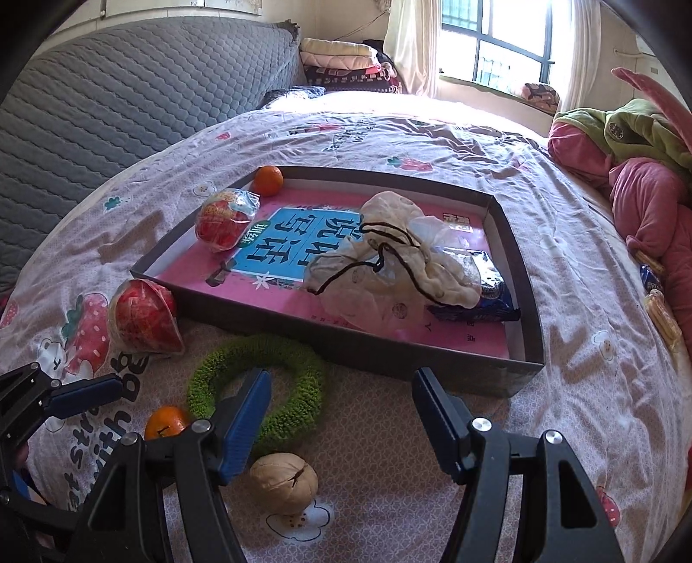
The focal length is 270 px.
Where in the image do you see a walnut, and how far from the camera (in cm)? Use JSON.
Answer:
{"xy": [283, 483], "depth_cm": 9.1}

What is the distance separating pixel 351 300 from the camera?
0.465ft

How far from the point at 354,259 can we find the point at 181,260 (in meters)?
0.169

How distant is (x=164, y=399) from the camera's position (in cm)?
13.3

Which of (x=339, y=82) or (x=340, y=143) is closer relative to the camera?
(x=340, y=143)

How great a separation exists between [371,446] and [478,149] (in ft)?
1.974

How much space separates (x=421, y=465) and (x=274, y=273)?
0.543ft

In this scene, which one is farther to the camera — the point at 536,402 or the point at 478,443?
the point at 536,402

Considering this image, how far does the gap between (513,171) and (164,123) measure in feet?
3.143

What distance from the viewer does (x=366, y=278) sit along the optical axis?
0.141 metres

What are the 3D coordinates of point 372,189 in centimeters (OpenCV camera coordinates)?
(3.4, -13.3, 29.0)

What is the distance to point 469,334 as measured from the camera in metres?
0.156

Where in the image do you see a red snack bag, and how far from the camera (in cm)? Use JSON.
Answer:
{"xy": [223, 223], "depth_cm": 19.8}

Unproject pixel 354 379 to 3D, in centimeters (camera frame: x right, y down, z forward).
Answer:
(0.6, 4.3, 14.5)

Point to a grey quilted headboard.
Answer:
(108,100)

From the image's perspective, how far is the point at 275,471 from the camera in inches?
3.74

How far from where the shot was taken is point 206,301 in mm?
148

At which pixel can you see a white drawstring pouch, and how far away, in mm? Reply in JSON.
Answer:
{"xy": [402, 256], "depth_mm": 135}

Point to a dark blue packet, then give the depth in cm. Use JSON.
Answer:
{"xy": [489, 295], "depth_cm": 14.8}

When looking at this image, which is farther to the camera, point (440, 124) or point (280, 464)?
point (440, 124)

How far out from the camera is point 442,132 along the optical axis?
500 millimetres

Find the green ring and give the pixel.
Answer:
(299, 381)

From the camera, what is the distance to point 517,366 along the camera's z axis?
0.109 metres
